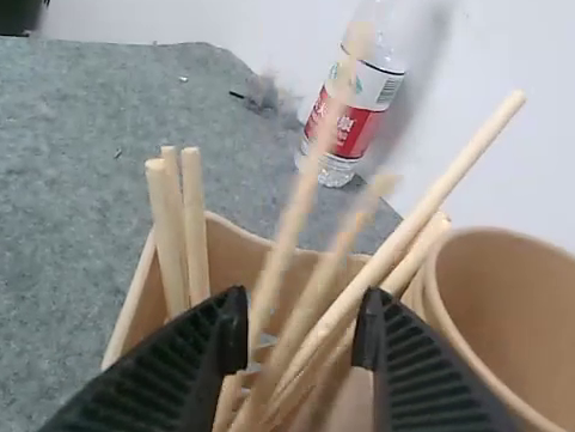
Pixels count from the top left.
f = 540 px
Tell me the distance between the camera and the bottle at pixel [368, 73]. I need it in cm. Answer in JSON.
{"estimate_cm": 48.8}
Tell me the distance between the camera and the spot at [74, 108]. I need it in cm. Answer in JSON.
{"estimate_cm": 50.3}
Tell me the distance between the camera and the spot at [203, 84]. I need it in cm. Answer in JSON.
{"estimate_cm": 62.2}
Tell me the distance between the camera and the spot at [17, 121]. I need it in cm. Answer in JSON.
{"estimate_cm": 46.0}
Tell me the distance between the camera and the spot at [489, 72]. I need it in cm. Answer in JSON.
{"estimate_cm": 46.6}
